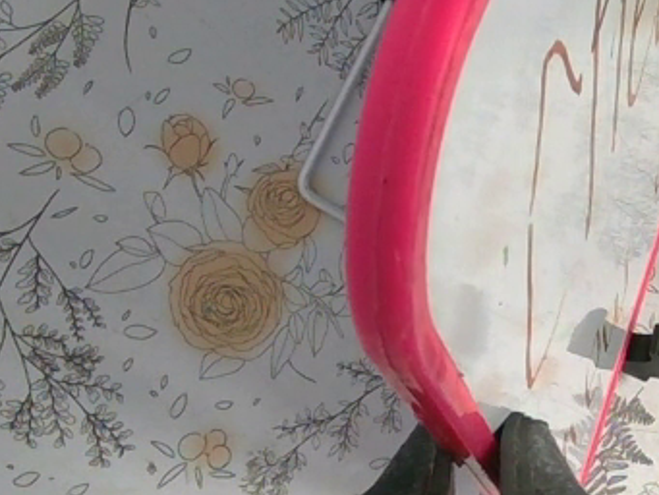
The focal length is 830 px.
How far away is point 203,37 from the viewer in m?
0.316

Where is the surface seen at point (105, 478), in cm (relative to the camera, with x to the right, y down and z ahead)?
(-7.1, 7.5, 28.0)

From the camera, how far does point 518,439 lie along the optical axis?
0.118 metres

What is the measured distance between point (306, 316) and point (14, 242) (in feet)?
0.314

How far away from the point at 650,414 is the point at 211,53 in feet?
0.775

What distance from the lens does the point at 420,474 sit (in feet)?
0.344

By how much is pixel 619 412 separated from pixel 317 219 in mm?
158

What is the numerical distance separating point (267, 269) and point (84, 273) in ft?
0.196

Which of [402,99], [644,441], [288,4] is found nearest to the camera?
[402,99]

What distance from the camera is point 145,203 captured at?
0.299m

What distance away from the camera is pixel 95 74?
11.88 inches

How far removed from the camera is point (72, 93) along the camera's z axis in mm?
298

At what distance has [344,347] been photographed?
31.2 cm

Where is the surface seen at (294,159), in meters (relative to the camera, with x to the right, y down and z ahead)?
(-0.011, -0.032, 0.319)

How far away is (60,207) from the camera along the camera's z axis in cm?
29.1

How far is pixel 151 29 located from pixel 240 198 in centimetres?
6.3

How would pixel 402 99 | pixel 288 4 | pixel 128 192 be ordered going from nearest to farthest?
pixel 402 99, pixel 128 192, pixel 288 4

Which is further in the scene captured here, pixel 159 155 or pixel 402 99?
pixel 159 155

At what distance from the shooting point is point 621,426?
348mm

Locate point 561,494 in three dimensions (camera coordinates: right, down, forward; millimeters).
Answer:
(28, 30, 96)

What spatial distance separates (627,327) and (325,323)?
125mm

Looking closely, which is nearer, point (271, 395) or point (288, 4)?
point (271, 395)
